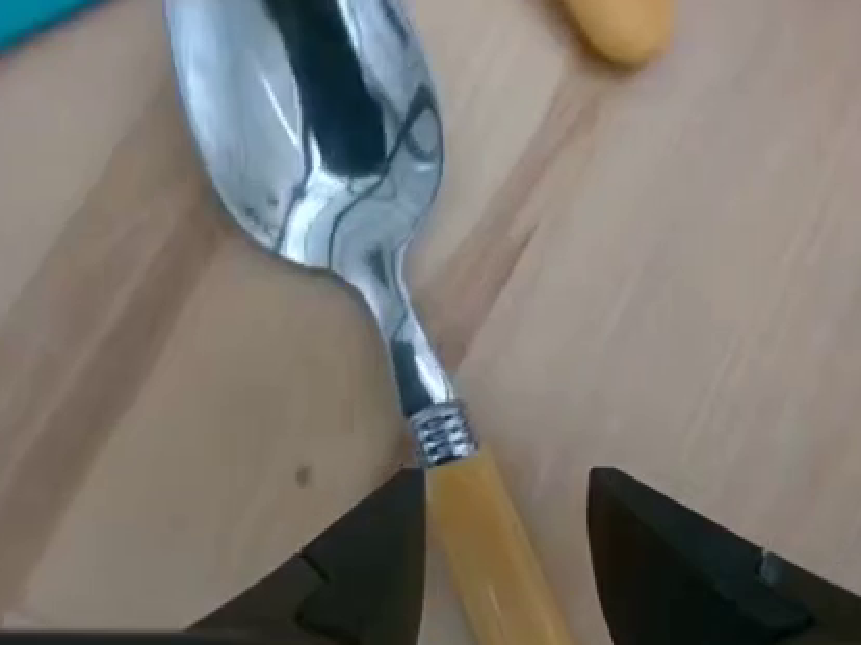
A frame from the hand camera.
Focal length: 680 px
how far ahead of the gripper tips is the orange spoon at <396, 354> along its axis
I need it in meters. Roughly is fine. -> 0.02
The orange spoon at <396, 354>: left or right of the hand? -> left
